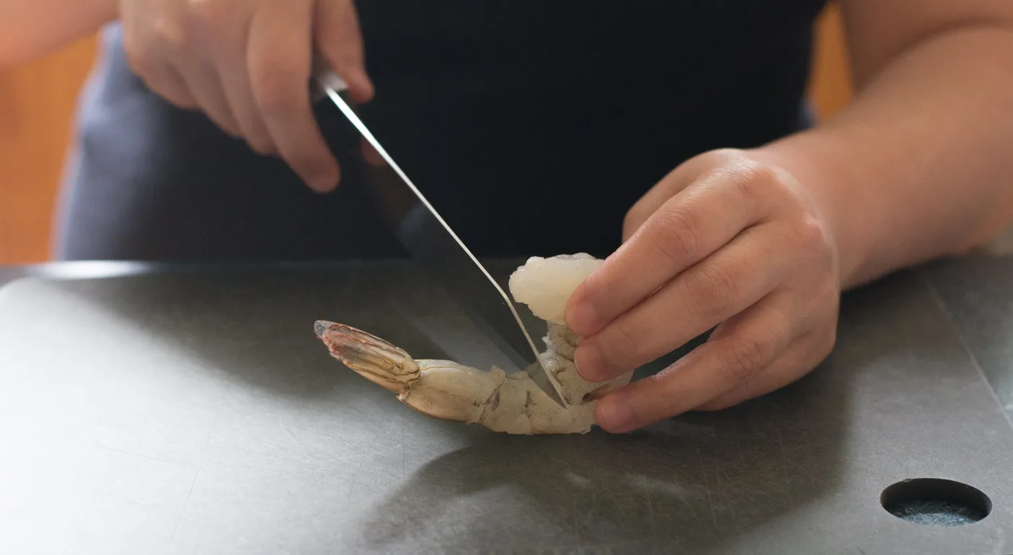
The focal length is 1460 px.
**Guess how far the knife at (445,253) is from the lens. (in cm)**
57.6 cm.

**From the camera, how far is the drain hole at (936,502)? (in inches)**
20.8 in.

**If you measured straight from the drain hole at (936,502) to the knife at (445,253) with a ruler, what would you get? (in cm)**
20.6 cm.

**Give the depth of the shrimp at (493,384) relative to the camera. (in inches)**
21.5 in.

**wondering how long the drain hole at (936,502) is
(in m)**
0.040 m.

